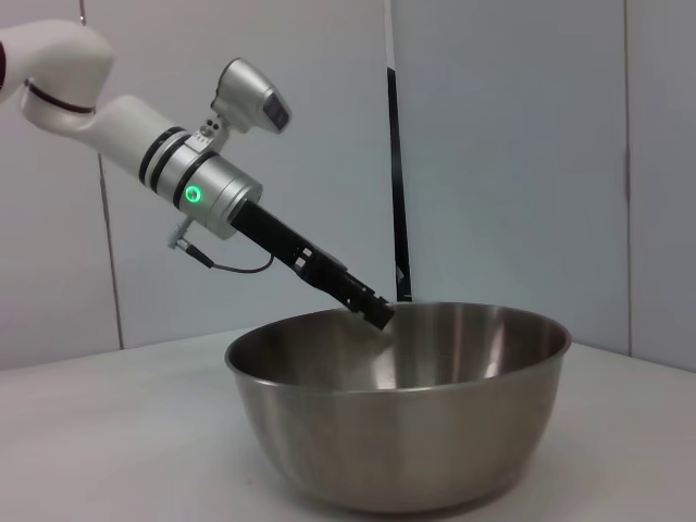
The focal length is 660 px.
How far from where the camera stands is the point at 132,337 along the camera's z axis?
836mm

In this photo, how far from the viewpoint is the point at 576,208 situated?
2.282ft

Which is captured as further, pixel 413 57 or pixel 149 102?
pixel 413 57

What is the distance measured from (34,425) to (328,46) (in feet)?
1.96

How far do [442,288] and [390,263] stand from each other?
10.1 centimetres

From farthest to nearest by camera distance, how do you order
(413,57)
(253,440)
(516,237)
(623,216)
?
(413,57) → (516,237) → (623,216) → (253,440)

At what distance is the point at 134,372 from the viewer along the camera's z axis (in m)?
0.72

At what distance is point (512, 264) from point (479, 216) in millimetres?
80

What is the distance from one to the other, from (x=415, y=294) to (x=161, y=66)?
18.81 inches

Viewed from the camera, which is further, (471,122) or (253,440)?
(471,122)

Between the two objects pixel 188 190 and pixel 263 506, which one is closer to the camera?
pixel 263 506

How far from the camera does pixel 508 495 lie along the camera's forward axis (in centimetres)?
40.4

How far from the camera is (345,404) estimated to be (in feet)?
1.09

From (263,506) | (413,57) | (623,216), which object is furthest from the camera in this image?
(413,57)

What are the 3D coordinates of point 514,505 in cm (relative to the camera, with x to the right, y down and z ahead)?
(9.5, 14.4, 39.3)

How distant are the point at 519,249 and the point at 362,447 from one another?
1.617 ft

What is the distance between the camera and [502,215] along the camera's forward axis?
0.80 m

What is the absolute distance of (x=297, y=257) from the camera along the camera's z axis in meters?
0.51

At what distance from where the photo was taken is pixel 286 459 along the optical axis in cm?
37.7

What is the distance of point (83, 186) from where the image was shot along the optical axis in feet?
2.56

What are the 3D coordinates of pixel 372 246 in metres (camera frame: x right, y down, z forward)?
(0.026, -0.025, 0.983)

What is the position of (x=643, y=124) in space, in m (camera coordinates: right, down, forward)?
(0.264, -0.127, 0.609)

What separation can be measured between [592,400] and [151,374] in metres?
0.45
